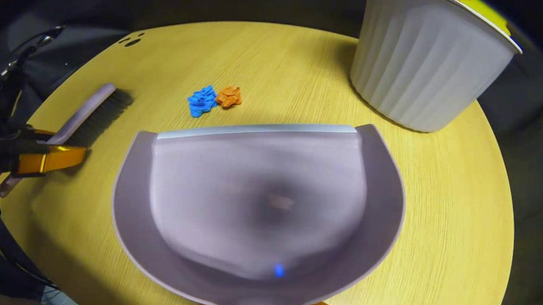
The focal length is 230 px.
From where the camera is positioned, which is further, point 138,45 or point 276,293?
point 138,45

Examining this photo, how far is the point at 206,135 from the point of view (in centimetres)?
17.3

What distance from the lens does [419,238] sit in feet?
0.593

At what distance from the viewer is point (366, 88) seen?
27.8cm

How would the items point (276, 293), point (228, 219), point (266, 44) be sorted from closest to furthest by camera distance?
point (276, 293), point (228, 219), point (266, 44)

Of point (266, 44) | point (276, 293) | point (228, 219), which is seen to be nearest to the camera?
point (276, 293)

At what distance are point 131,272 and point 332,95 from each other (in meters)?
0.353

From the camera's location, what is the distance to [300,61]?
14.02 inches

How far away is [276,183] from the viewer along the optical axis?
161 mm

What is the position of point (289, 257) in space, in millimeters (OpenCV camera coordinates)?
(14, 81, 135)

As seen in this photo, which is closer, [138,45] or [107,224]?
[107,224]

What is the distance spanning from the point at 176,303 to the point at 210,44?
19.57 inches

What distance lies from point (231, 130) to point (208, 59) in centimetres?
27.9

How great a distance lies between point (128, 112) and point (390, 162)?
1.153 ft

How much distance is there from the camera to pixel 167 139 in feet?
0.574

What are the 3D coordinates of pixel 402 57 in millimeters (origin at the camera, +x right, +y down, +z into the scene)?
(137, -124, 187)

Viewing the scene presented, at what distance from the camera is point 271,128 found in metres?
0.170

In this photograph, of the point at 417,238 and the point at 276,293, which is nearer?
the point at 276,293

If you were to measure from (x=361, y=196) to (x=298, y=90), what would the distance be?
0.681 feet

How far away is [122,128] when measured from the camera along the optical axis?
0.273m

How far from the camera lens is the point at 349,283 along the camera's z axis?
3.72 inches

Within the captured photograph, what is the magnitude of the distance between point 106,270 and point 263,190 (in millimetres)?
203

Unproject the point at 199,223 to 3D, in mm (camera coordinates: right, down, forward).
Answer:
(-52, 57, 147)
